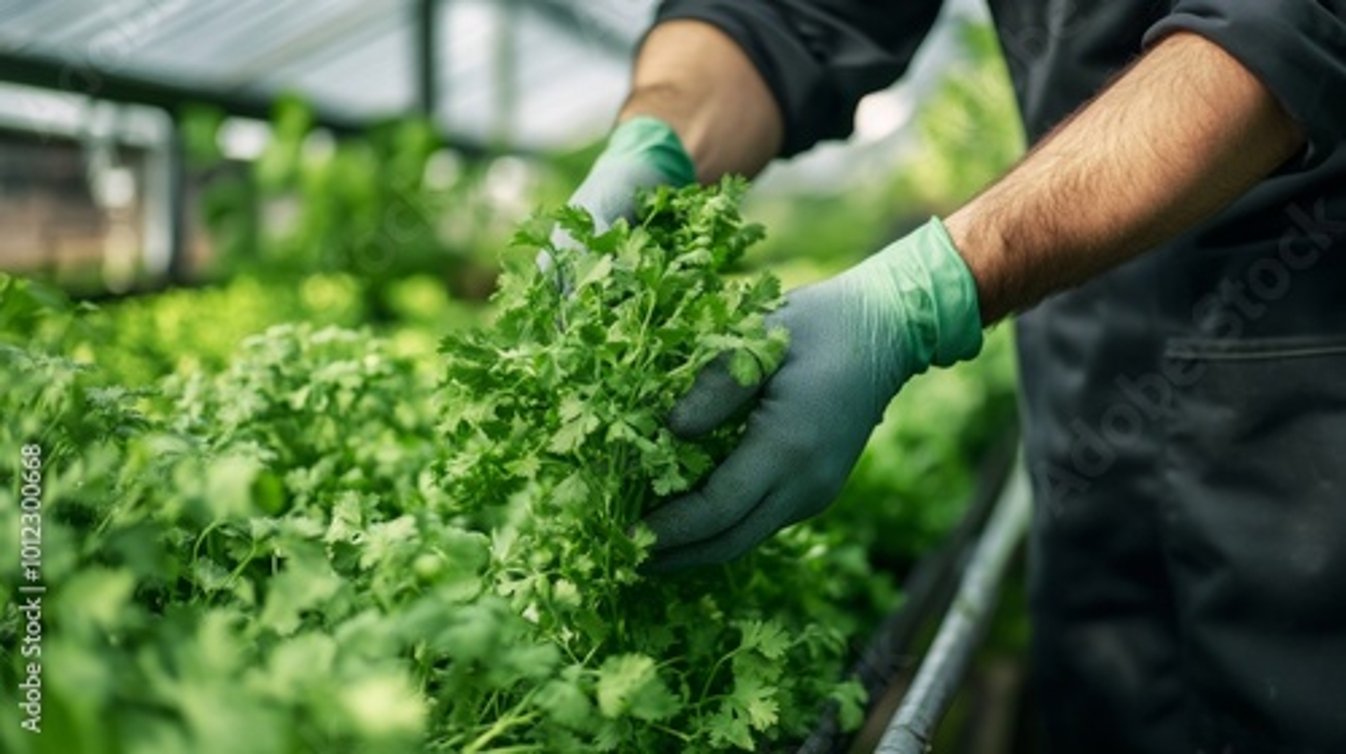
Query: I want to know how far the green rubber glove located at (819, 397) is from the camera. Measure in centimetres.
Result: About 87.2cm
